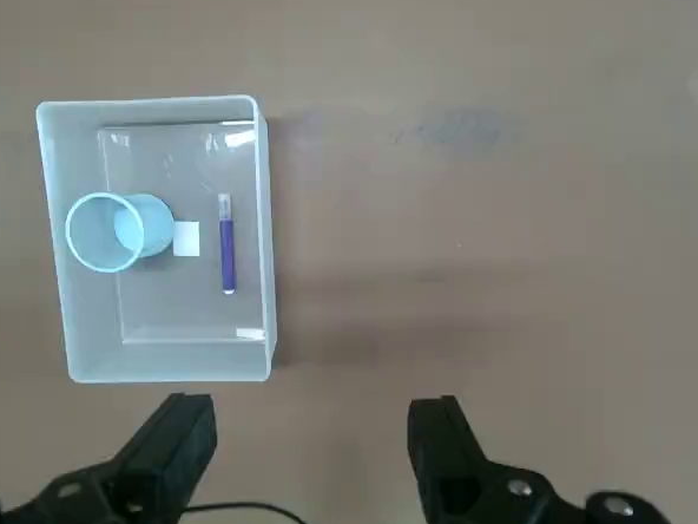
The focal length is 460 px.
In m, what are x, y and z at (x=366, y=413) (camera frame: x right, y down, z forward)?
(0.024, 0.215, 0.646)

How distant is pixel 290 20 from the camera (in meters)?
0.560

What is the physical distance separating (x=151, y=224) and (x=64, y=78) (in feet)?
0.771

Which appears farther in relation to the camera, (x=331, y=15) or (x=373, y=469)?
(x=373, y=469)

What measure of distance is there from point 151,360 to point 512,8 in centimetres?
63.6

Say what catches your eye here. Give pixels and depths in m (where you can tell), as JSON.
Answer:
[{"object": "plastic box", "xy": [258, 268]}, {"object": "table", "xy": [494, 268], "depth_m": 0.609}]

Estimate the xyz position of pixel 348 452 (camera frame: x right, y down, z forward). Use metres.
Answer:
(-0.001, 0.275, 0.656)

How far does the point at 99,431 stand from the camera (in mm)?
654

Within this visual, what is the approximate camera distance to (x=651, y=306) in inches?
24.22

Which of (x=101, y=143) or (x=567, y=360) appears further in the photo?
(x=567, y=360)

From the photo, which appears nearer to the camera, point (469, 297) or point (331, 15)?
point (331, 15)

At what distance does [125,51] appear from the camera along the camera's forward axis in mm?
568

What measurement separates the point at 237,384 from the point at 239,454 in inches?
4.32

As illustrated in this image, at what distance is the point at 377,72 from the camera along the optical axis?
57.0 centimetres

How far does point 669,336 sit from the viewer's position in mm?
622

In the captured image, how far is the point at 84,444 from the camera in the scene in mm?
658

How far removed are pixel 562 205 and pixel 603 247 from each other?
7.9cm

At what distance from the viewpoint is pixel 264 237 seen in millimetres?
529
